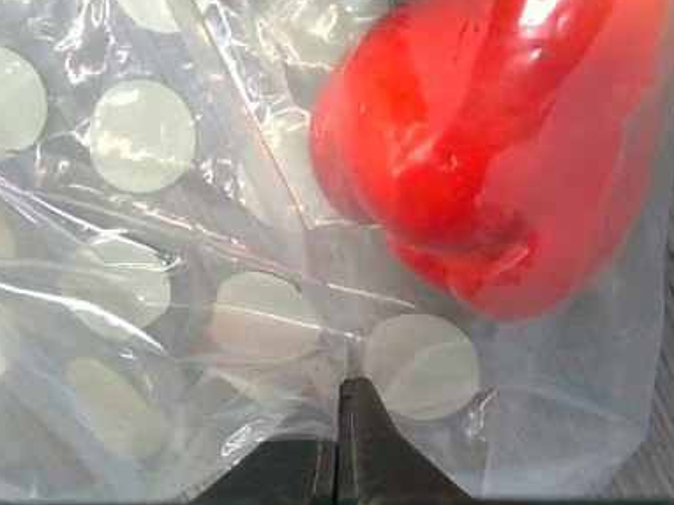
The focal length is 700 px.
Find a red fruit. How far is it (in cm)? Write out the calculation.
Position in the image: (473, 115)
Opposite edges: (354, 188), (664, 16)
Span in pixels = sqrt((664 - 354)**2 + (188 - 16)**2) = 355 px
Real span ~ 5.8 cm
Distance = focal length * real span / span in pixels = 700 * 5.8 / 355 = 11.4 cm
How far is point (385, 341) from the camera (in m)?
0.175
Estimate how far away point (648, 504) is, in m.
0.035
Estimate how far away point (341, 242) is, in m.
0.173
